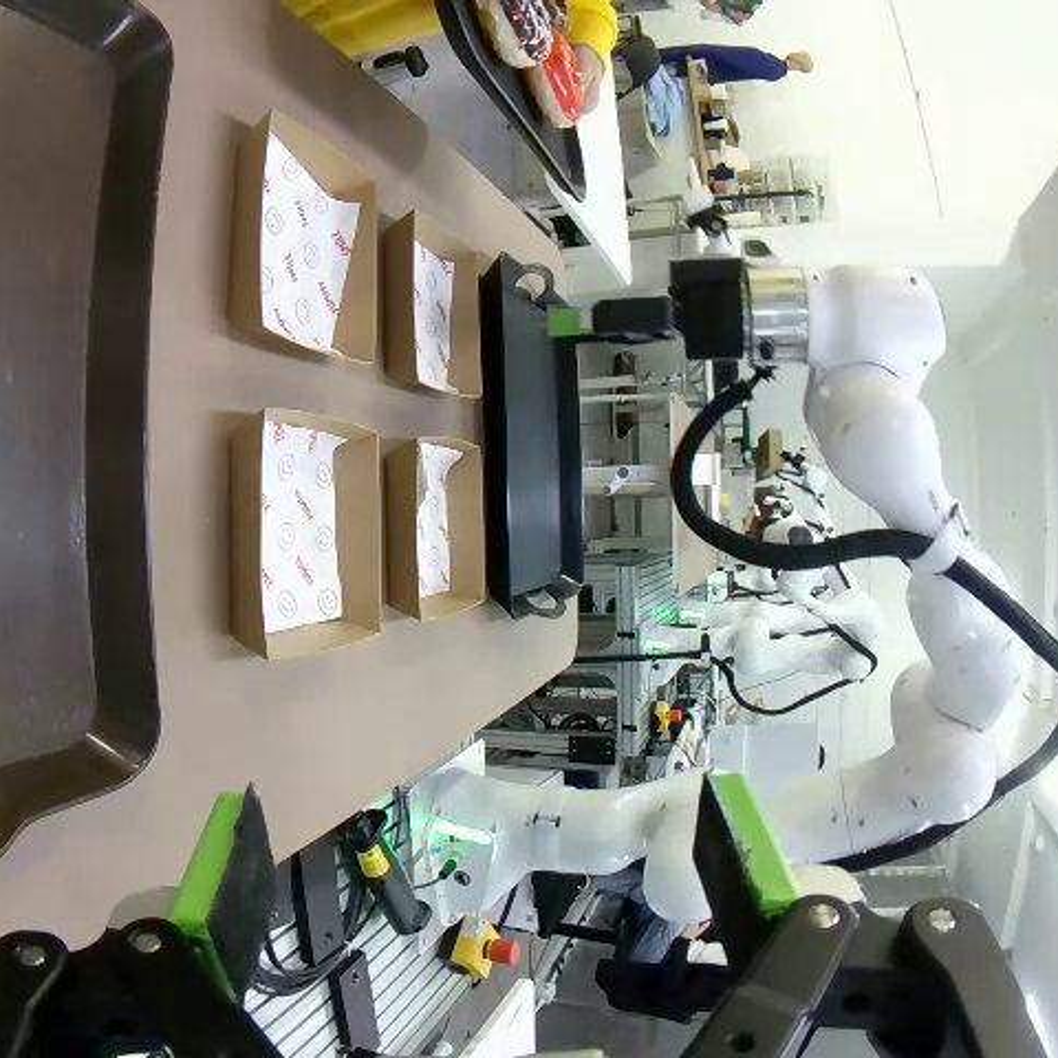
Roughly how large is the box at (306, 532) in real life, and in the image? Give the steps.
True span ≈ 15.7 cm
Edges: (305, 412), (308, 653)
Span in pixels = sqrt((308 - 305)^2 + (653 - 412)^2) = 241 px
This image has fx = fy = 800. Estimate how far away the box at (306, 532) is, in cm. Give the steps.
Depth = focal length * true span / span in pixels = 800 * 15.7 / 241 = 52.1 cm
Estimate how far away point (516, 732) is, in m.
2.558
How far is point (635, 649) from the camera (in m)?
2.522
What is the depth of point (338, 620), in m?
0.556
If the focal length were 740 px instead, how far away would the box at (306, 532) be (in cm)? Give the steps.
Depth = focal length * true span / span in pixels = 740 * 15.7 / 241 = 48.2 cm
